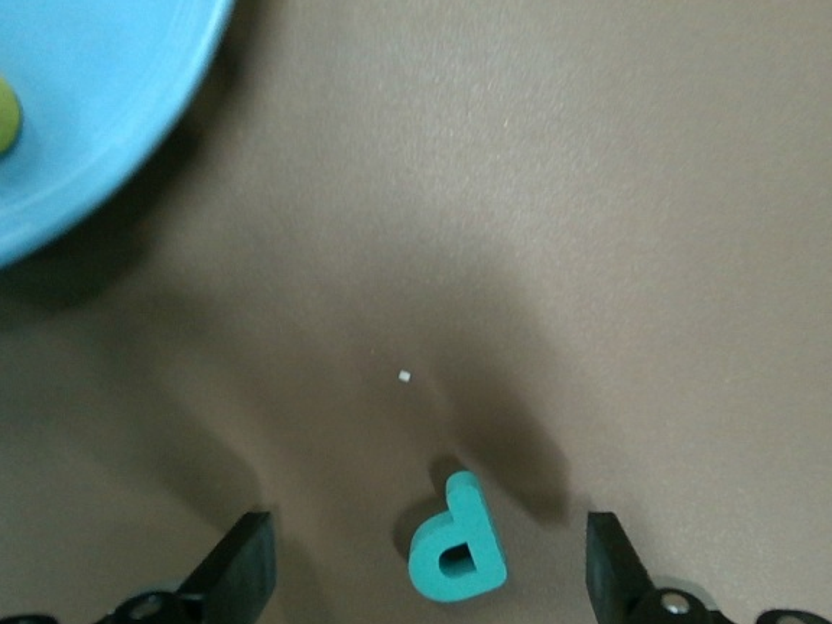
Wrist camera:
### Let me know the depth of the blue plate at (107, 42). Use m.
0.132

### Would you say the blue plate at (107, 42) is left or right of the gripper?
left

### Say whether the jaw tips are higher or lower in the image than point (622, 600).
higher

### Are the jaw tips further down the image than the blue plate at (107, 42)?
yes

